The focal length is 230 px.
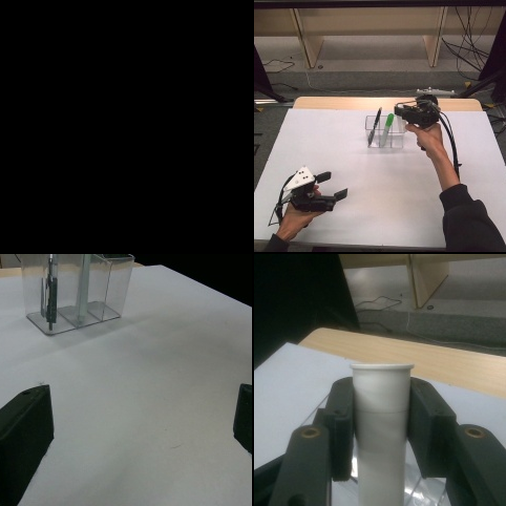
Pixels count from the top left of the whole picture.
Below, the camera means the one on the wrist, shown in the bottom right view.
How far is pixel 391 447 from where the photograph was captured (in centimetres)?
7.7

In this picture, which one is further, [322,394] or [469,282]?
[469,282]

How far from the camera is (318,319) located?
1.439m

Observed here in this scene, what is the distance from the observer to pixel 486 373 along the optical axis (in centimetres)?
35.5

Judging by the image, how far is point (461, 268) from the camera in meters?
2.115

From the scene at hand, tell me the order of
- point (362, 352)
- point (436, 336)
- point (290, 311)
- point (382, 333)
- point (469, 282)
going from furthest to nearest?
point (469, 282) → point (382, 333) → point (436, 336) → point (290, 311) → point (362, 352)

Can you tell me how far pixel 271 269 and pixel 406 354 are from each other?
103.6cm

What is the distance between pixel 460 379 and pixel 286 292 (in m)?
1.159

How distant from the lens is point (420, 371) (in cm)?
38.9

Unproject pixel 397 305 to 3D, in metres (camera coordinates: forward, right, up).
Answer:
(1.942, 0.143, 0.633)

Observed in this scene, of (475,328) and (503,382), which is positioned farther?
(475,328)

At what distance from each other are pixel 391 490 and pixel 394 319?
5.882 feet

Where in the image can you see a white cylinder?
(382, 391)

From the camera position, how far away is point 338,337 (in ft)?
1.752

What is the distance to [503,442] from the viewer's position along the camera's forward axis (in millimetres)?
257

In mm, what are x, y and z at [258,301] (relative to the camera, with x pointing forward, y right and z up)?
(1087, -606, 392)

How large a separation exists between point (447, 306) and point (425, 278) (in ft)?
0.858

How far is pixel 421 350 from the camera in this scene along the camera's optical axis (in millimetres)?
430
